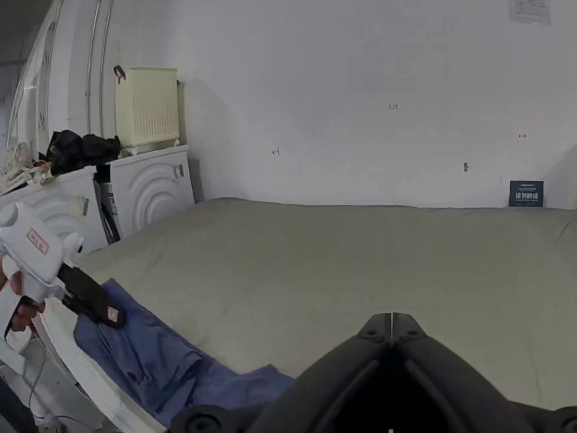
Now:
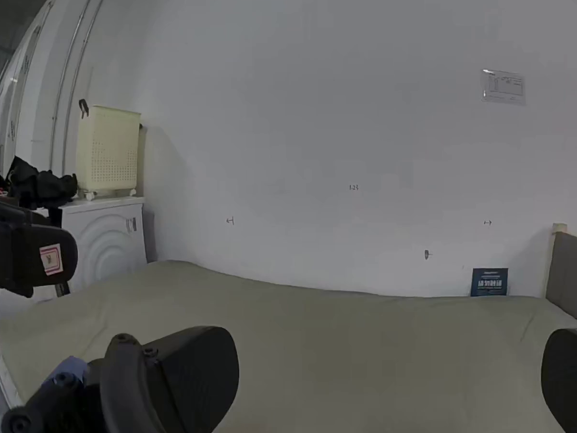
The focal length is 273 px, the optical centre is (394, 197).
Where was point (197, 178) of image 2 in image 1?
[239, 118]
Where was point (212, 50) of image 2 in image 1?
[240, 1]
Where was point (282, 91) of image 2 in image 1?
[316, 26]
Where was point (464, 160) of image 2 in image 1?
[496, 77]
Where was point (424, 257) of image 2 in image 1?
[463, 170]
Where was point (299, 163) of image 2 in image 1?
[338, 90]
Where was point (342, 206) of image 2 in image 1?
[383, 126]
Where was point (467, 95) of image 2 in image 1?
[494, 17]
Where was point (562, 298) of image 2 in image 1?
out of view
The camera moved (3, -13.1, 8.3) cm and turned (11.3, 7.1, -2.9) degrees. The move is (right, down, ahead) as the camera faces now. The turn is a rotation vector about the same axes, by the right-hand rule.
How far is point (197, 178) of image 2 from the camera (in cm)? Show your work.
Same point in image 1: (239, 118)
Lens distortion: too large to triangulate
Estimated depth ≈ 121.0 cm
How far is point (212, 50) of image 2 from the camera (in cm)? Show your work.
Same point in image 1: (240, 1)
Lens distortion: too large to triangulate
Estimated depth ≈ 116.9 cm
